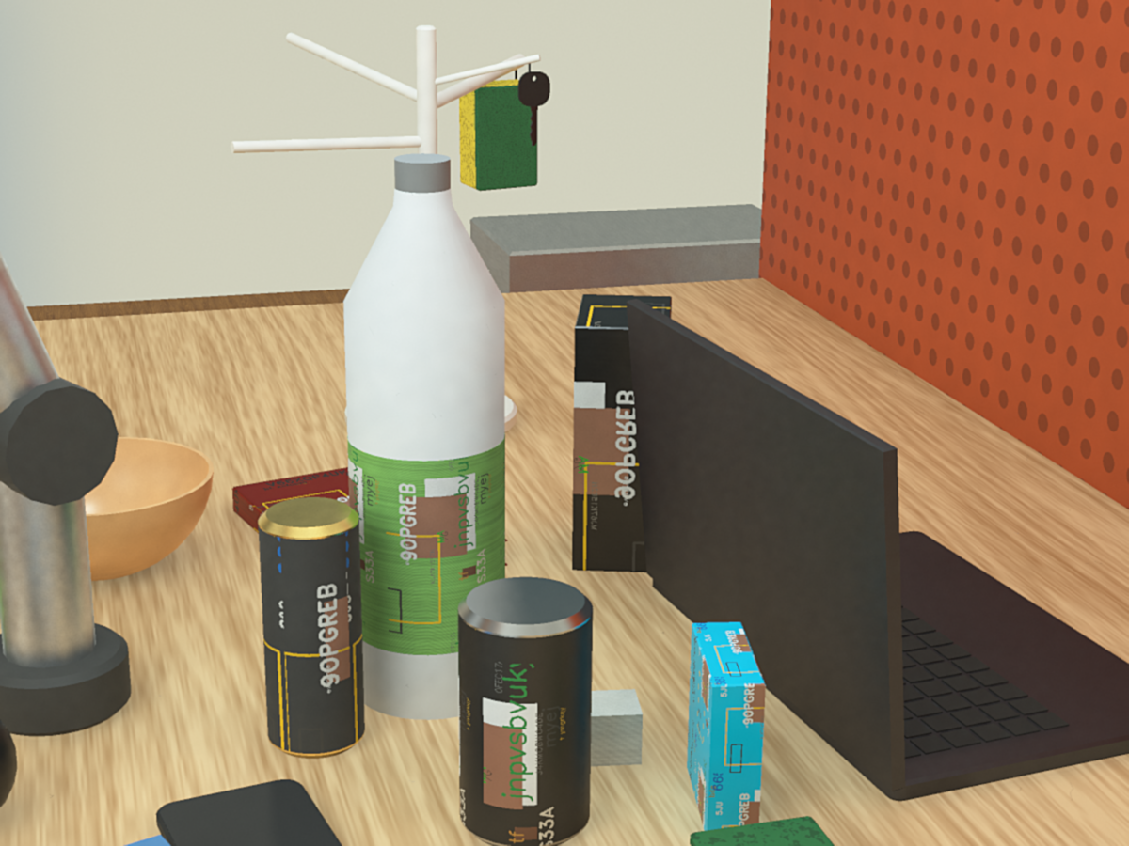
Q: the camera and the can at column 525, row 711 less than 40 centimeters apart? Answer yes or no.
A: no
Q: If I'm looking through this camera, how far away is the laptop at column 825, row 583 in cm? Digits only.
A: 97.4
Q: Tell me how far it is between the block at column 615, row 728 and the sponge at column 496, row 138. [cm] Digits only.
A: 71.0
